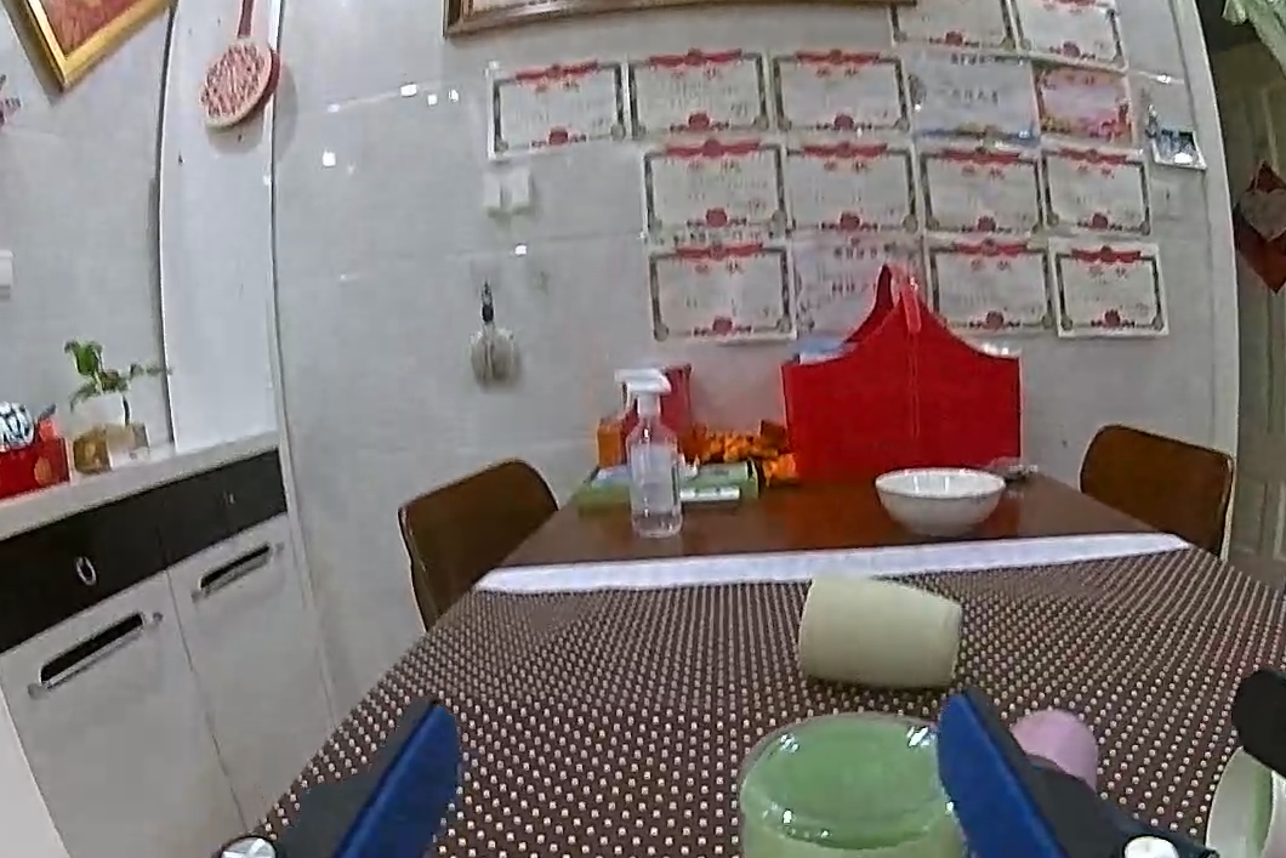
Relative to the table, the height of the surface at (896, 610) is 6.2 cm.
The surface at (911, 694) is 0.0 cm above the table.
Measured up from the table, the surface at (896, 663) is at 2.8 cm.
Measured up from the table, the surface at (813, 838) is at 12.9 cm.
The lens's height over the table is 24.6 cm.
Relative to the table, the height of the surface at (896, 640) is 4.4 cm.
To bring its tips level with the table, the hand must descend 18.4 cm.
